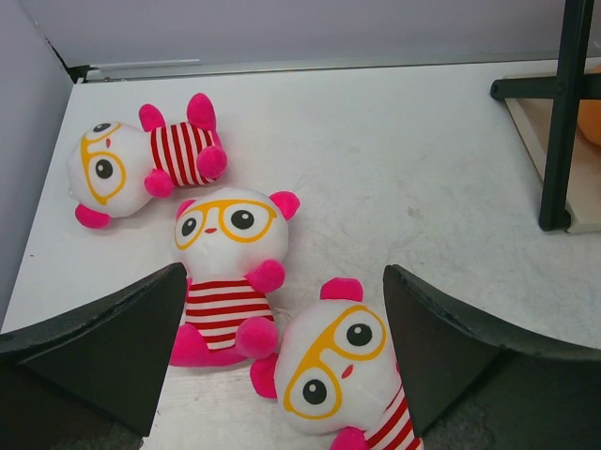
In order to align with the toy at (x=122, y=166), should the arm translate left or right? left
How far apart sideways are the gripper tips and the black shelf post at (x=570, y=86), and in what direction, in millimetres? 283 mm right, more or less.
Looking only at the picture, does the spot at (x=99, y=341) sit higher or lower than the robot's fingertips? The spot at (x=99, y=341) is lower in the picture.
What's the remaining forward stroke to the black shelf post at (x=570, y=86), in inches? Roughly 10.9 in ahead of the tips.
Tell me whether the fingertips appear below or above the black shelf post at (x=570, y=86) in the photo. The fingertips appear below the black shelf post at (x=570, y=86) in the photo.
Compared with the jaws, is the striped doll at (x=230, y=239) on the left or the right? It's left for the striped doll at (x=230, y=239).
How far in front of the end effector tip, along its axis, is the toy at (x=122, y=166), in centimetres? The toy at (x=122, y=166): 22.7 cm.
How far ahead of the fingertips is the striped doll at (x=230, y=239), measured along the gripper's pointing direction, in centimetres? That'd be 13.1 cm.
